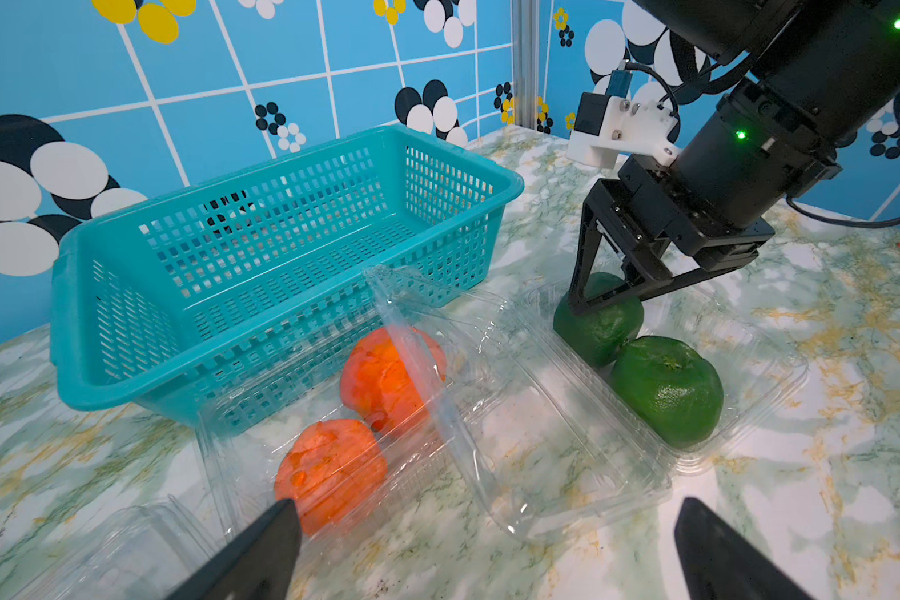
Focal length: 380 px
### Which way, and how far, should the hand shift sideways to be centered on the green fruit at column 664, row 380 in cm? Answer in a sentence.
Measured sideways from the fingers, the position of the green fruit at column 664, row 380 is 12.4 centimeters right.

### Which way, and how far, should the hand shift sideways to be centered on the container at column 759, row 366 in cm? Answer in a sentence.
Measured sideways from the fingers, the position of the container at column 759, row 366 is 23.4 centimeters right.

### How much farther forward along the gripper's axis is the container at column 759, row 366 than the fingertips in cm? Answer in a sentence.
In the pointing direction, the distance still to close between the jaws and the container at column 759, row 366 is 20.1 centimeters.

